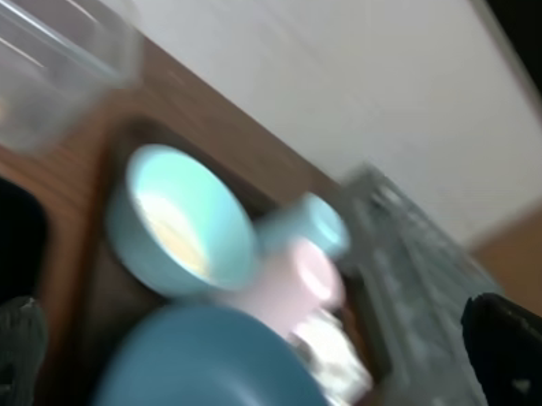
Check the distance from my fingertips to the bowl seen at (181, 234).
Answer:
I'd put it at 0.290 m.
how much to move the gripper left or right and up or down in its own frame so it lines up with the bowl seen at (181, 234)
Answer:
Move 0.063 m to the left and 0.149 m down.
